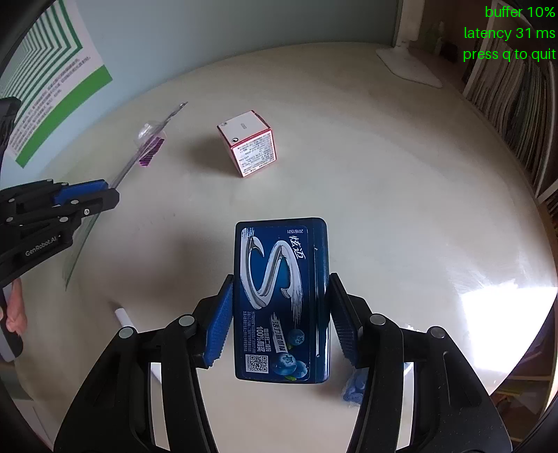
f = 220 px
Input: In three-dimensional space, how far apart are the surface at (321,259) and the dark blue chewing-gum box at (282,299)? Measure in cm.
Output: 2.9 cm
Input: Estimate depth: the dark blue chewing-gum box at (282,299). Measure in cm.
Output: 10.5 cm
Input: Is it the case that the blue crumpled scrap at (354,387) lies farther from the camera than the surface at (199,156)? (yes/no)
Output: No
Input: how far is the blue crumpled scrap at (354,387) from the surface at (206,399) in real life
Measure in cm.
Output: 13.7 cm
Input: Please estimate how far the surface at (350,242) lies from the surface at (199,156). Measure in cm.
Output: 20.8 cm
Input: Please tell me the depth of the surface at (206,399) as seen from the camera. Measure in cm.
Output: 14.6 cm
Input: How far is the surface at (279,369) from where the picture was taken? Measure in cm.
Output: 9.3 cm
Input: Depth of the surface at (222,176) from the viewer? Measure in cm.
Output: 23.3 cm
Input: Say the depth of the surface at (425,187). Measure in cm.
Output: 20.0 cm
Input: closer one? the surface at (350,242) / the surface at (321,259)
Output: The surface at (321,259)
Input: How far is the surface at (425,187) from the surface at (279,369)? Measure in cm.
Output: 22.7 cm
